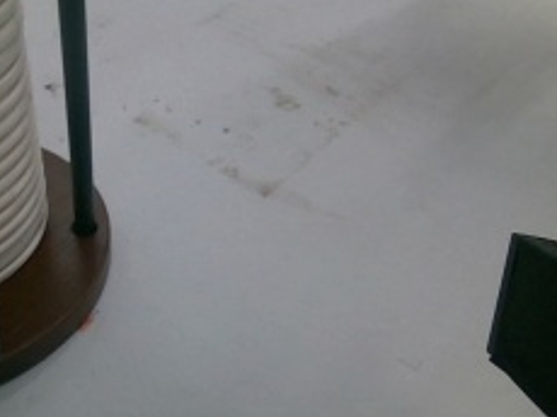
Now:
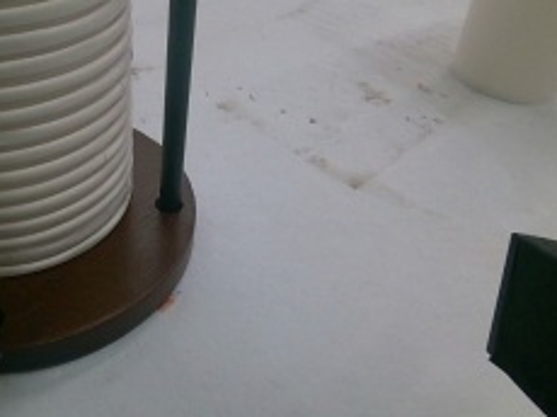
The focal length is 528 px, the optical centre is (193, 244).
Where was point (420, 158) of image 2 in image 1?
[326, 162]
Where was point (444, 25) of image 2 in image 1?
[353, 25]
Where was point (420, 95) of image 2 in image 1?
[328, 98]
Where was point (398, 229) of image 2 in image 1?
[304, 233]
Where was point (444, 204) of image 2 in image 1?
[346, 206]
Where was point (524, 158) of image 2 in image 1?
[420, 156]
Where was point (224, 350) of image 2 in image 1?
[140, 364]
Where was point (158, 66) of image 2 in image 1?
hidden
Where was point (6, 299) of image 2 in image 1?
out of view
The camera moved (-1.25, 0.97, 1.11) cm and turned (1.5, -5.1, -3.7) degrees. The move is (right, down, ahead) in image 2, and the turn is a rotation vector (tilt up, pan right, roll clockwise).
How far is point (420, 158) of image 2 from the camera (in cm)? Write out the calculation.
In image 1: (326, 162)
Lens distortion: small
Corrected for the turn = (326, 162) rotated by (-1.5, 5.1, 3.7) degrees = (381, 185)
Shift in x = 381 − 420 = -39 px
Pixels from centre = 381 − 193 = 188 px
Depth = (focal length × move right − pixels from centre × move ahead) / shift = (528 × (-1.25) − 188 × 1.11) / (-39) = (-660 − 208.68) / (-39) = -868.68 / (-39) = 22.3 cm
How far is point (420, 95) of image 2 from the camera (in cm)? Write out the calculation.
In image 1: (328, 98)
Lens distortion: small
Corrected for the turn = (328, 98) rotated by (-1.5, 5.1, 3.7) degrees = (387, 120)
Shift in x = 387 − 420 = -33 px
Pixels from centre = 387 − 193 = 194 px
Depth = (focal length × move right − pixels from centre × move ahead) / shift = (528 × (-1.25) − 194 × 1.11) / (-33) = (-660 − 215.34) / (-33) = -875.34 / (-33) = 26.5 cm
